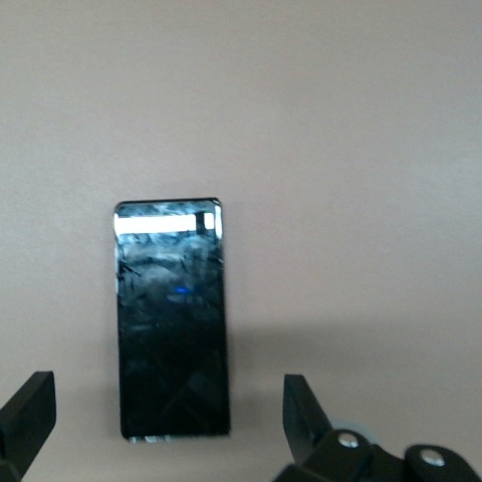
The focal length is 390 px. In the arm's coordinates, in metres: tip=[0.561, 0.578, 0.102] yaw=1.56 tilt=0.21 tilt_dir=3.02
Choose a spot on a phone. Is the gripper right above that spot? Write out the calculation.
Phone: at (172, 333)
Going straight down, the gripper lands at: (177, 348)
Offset right in the image ≈ -0.003 m
Offset up in the image ≈ 0.010 m
Image right, in the arm's axes = (cos(yaw), sin(yaw)) = (cos(1.56), sin(1.56)) = (0.011, 1.000)
Image up, in the arm's axes = (-sin(yaw), cos(yaw)) = (-1.000, 0.011)
Move = offset right × image right + offset up × image up = -0.003 × (0.011, 1.000) + 0.010 × (-1.000, 0.011) = (-0.010, -0.003) m
New position = tip + move = (0.561, 0.578) + (-0.010, -0.003) = (0.551, 0.575) m
Length of the move = √((-0.010)² + (-0.003)²) = 0.010 m
Lined up (within 0.02 m)? 0.010 < 0.02, so yes
